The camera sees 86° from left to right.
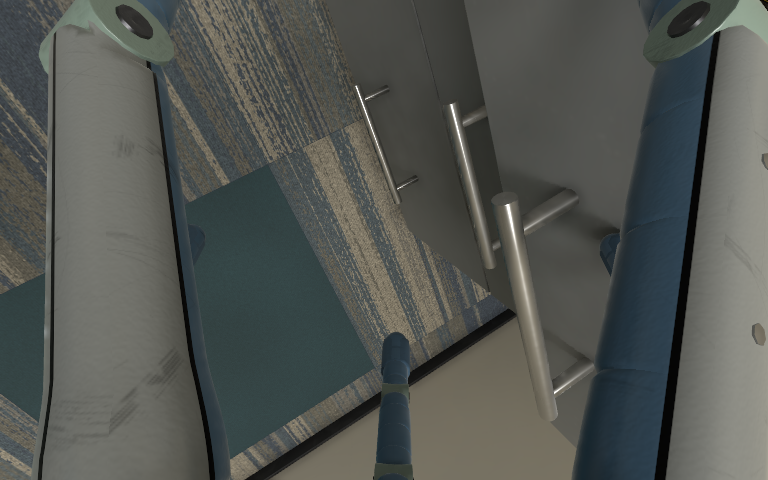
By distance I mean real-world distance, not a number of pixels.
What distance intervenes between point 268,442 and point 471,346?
48.7cm

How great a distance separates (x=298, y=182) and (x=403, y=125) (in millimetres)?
227

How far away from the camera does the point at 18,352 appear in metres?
0.602

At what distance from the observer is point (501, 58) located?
20.0 centimetres

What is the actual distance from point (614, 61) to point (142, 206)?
16.0 centimetres

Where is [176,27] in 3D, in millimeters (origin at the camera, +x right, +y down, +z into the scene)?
(-267, -273, 534)

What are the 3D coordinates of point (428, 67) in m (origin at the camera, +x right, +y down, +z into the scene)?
(0.043, -0.168, 0.404)

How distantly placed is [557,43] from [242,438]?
2.913ft

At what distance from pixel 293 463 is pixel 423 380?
0.325 metres

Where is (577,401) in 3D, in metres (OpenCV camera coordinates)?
(0.147, 0.123, 0.316)

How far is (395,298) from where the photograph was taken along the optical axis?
0.855 meters

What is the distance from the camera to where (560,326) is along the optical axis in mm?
281

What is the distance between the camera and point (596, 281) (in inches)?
8.71

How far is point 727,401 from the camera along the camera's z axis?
3.7 cm

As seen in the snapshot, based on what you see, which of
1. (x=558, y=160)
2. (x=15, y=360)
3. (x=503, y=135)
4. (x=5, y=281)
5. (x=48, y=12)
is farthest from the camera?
(x=15, y=360)

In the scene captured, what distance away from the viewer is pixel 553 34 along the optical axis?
16.6 cm

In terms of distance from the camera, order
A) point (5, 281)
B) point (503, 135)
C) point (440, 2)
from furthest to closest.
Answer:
1. point (5, 281)
2. point (440, 2)
3. point (503, 135)

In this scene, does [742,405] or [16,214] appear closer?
[742,405]

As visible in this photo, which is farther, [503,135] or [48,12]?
[48,12]

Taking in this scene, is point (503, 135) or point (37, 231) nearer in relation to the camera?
point (503, 135)

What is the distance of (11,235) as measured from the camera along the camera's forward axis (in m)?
0.545

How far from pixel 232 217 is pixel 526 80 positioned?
0.556m

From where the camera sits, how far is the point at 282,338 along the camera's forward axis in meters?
0.779
